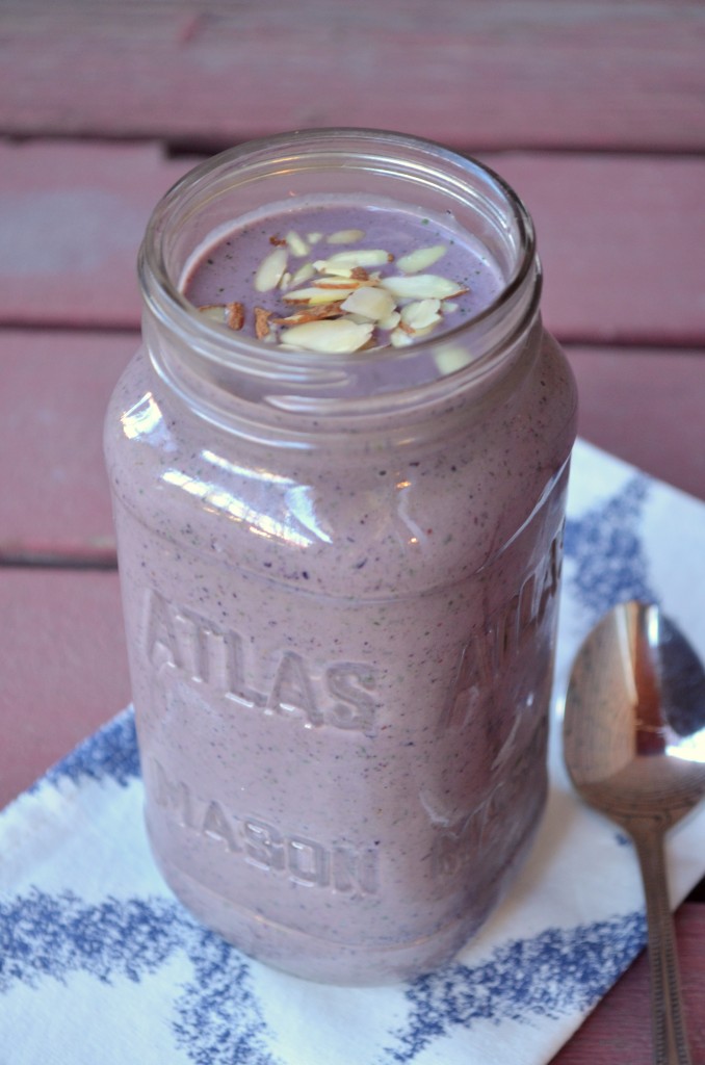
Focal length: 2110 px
larger of pair the sliced almond @ (x=328, y=336) and the glass mason jar @ (x=342, y=583): the glass mason jar
length estimate for the jar rim @ (x=314, y=363): 71 millimeters
grip width for the glass mason jar @ (x=342, y=583): 80 millimeters
